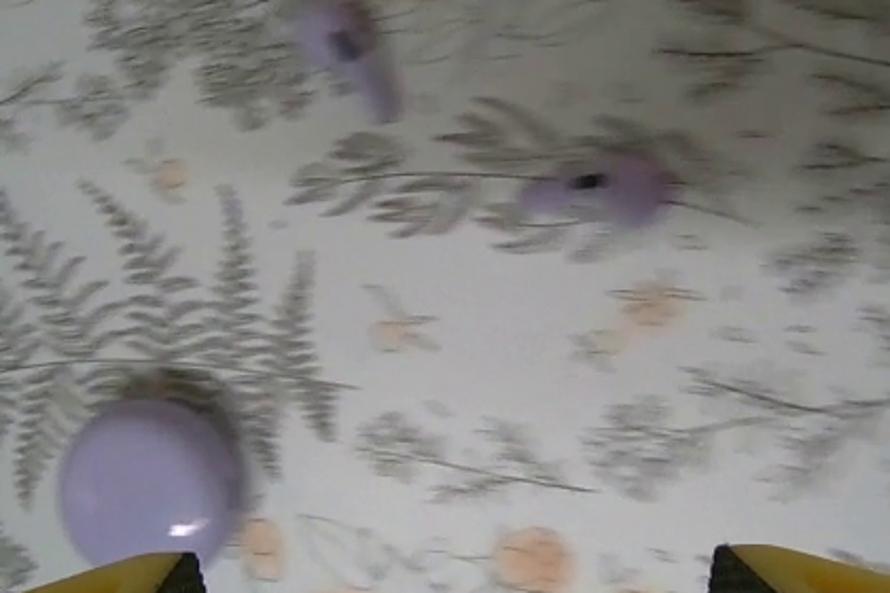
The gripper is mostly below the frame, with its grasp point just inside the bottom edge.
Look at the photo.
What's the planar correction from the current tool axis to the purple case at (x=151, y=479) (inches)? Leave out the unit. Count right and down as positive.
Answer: [-3.0, 2.6]
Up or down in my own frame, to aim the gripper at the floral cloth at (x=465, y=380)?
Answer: down
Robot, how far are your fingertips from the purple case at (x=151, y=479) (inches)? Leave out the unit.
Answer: 5.6
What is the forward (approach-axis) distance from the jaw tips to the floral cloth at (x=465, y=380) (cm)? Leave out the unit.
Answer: 10.4
